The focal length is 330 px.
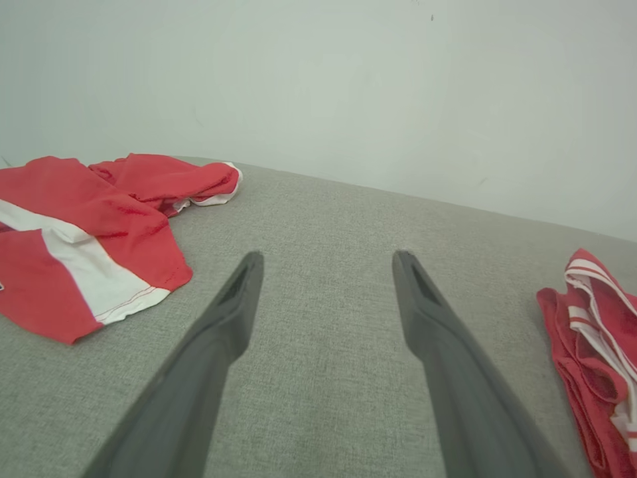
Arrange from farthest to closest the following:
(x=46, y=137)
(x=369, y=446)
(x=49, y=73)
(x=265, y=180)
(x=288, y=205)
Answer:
(x=46, y=137)
(x=49, y=73)
(x=265, y=180)
(x=288, y=205)
(x=369, y=446)

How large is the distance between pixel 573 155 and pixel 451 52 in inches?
11.73

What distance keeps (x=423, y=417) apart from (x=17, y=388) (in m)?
0.233

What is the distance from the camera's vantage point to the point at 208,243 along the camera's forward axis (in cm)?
28.9

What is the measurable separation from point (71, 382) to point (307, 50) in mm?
563

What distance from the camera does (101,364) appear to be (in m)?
0.186

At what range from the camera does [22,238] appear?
9.14 inches

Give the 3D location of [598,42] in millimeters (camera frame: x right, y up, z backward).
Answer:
(451, 318, -493)

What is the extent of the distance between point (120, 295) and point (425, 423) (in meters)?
0.218

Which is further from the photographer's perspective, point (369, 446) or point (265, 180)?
point (265, 180)

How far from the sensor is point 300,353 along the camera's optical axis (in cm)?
20.7

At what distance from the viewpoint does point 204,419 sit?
6.6 centimetres

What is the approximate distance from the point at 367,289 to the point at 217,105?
0.509m

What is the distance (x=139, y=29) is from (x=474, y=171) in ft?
2.159

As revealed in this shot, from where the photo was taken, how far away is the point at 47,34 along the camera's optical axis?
0.581 metres

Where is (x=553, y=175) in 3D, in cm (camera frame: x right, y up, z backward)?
(44.7, 12.1, -59.5)

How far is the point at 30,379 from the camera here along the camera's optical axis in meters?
0.174

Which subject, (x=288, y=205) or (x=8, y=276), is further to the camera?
(x=288, y=205)

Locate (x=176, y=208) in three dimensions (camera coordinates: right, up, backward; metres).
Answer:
(-0.143, 0.031, -0.324)

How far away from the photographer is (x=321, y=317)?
9.09 inches

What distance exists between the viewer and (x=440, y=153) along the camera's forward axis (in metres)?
0.602

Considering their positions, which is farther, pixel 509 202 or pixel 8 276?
pixel 509 202

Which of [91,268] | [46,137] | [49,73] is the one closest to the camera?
[91,268]
